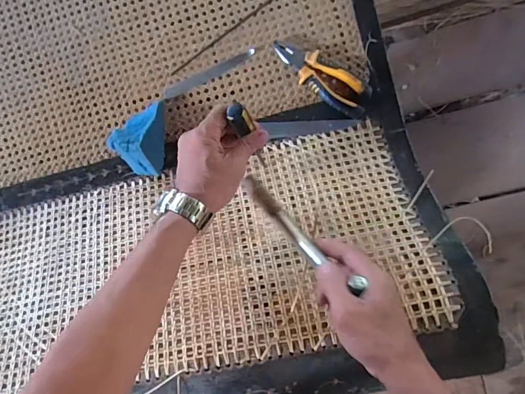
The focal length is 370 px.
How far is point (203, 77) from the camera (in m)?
0.562
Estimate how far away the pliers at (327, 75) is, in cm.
53.7
